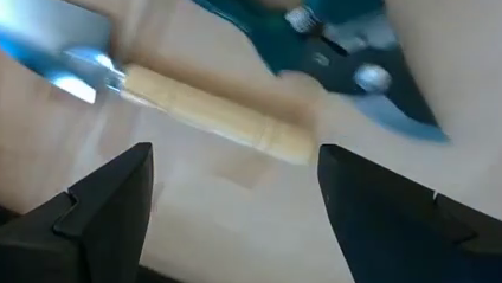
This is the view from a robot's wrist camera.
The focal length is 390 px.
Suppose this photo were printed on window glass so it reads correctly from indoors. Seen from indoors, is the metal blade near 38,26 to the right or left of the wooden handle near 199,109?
left
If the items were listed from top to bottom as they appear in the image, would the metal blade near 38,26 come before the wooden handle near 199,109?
yes
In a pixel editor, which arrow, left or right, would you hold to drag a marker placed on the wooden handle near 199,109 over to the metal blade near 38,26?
left
